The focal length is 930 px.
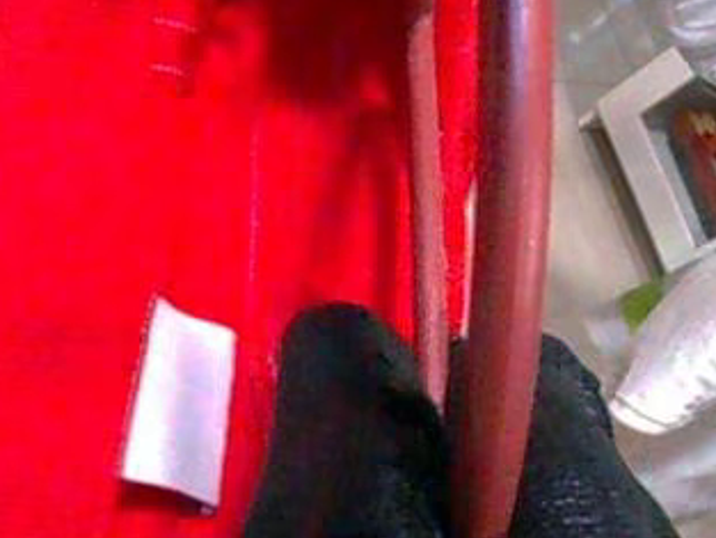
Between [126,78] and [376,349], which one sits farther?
[126,78]

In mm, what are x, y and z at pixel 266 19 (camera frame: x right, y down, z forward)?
(-15, -40, 147)

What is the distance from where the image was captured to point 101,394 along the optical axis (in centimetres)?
12.3

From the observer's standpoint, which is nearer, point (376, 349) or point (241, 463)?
point (376, 349)

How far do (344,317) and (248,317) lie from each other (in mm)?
47

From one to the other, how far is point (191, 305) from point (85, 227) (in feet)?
0.060

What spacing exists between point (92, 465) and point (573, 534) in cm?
7.8

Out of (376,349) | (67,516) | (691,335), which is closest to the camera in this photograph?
(376,349)

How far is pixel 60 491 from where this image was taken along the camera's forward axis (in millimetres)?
118

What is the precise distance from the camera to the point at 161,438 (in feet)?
0.405

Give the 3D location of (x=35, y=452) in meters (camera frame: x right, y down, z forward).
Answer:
(-0.042, 0.024, 0.118)

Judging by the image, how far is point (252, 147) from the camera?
14.6 centimetres

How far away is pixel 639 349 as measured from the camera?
65.8 centimetres

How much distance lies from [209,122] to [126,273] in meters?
0.028

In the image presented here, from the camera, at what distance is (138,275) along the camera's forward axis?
0.427ft

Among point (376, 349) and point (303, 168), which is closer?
point (376, 349)

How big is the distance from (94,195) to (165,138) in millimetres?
14

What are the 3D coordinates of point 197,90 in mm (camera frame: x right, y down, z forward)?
(-25, -27, 141)

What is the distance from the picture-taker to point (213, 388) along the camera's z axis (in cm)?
13.0

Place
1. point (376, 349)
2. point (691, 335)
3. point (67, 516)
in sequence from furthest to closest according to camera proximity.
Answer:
point (691, 335) → point (67, 516) → point (376, 349)

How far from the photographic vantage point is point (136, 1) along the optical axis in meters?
0.134

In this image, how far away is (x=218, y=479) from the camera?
0.413 feet
